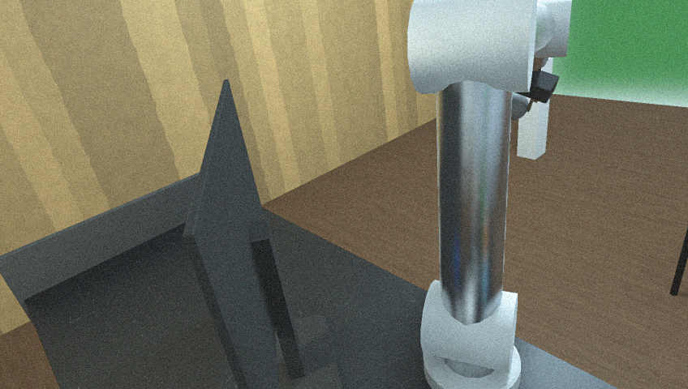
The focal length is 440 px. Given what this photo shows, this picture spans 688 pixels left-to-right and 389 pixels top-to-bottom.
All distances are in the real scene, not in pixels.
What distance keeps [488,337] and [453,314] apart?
52mm

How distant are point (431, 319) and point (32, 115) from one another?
239.7 cm

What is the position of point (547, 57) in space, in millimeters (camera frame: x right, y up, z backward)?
(389, 261, -836)

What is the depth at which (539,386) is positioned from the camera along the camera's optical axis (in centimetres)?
64.6

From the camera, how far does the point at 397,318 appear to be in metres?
0.81

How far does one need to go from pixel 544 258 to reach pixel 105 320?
2.09 metres

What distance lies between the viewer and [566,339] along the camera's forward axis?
1.84m

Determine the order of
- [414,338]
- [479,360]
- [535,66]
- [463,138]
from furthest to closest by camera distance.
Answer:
[535,66] > [414,338] > [479,360] > [463,138]

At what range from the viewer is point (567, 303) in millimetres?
2015

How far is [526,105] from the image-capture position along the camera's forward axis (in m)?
0.97

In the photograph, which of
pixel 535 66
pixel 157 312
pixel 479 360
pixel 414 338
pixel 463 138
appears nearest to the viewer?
pixel 463 138

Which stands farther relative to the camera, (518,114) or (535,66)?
(518,114)

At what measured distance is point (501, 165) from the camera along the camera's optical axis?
0.51 meters

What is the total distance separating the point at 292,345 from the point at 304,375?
7.1 centimetres

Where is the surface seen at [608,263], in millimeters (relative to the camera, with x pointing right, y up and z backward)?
(1335, -351, -2211)

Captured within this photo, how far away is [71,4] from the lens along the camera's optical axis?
219.3 cm

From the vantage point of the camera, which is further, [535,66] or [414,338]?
[535,66]

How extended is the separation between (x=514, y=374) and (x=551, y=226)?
2153 millimetres

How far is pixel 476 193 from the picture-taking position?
0.51 meters

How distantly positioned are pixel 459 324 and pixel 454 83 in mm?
325

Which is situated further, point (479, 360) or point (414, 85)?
point (479, 360)

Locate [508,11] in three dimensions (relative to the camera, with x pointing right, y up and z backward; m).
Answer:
(0.157, 0.175, -0.417)

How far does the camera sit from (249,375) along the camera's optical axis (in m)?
0.39
